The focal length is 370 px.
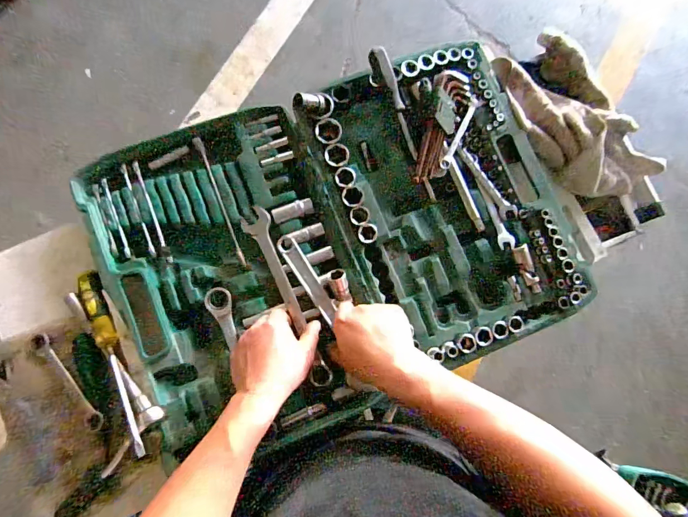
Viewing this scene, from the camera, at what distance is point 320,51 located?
4.703 feet

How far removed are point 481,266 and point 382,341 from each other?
211 mm

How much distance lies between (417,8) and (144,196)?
1352 millimetres

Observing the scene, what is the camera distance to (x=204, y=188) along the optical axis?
0.525m

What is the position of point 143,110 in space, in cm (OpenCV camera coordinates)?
(-78.1, -57.7, 145.9)

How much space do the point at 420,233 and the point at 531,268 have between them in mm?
161

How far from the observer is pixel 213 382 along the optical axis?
49.6cm

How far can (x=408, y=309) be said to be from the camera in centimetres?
52.5

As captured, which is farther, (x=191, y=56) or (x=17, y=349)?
(x=191, y=56)

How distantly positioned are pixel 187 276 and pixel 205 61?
4.979ft

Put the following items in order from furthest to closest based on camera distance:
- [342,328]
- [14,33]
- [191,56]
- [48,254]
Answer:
1. [191,56]
2. [14,33]
3. [48,254]
4. [342,328]

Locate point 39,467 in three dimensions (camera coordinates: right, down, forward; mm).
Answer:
(-387, 265, 476)

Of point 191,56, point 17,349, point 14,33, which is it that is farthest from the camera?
point 191,56

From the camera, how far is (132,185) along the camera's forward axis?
0.517 metres

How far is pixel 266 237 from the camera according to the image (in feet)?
1.682

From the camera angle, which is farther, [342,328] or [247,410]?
[342,328]

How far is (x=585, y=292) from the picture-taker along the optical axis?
517 mm

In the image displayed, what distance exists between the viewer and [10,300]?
50.5 centimetres

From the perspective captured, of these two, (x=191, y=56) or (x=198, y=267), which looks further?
(x=191, y=56)

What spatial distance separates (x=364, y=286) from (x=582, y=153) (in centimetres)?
38.5

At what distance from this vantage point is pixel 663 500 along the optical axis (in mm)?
510

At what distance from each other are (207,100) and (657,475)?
1.529 meters

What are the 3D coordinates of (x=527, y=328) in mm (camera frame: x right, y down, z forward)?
(253, 96, 516)
